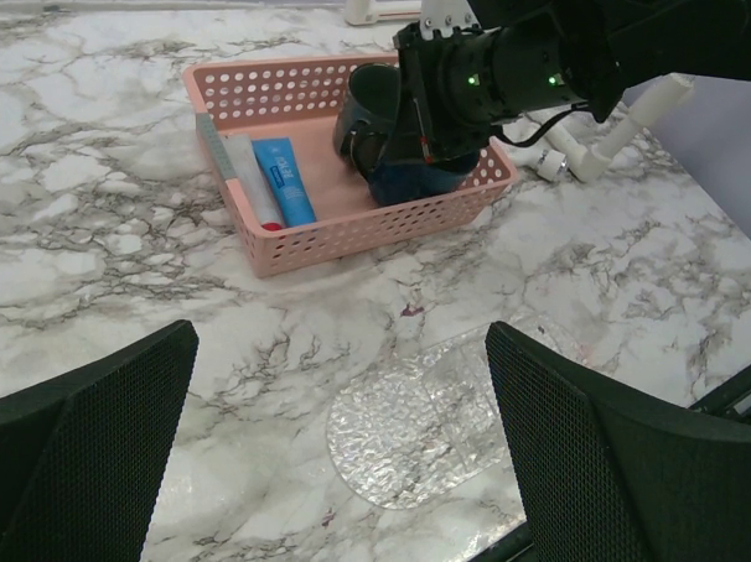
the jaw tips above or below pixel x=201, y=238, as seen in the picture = below
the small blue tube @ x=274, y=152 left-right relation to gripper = left
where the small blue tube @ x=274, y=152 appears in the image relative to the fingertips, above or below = above
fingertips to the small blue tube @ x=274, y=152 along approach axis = 353 mm
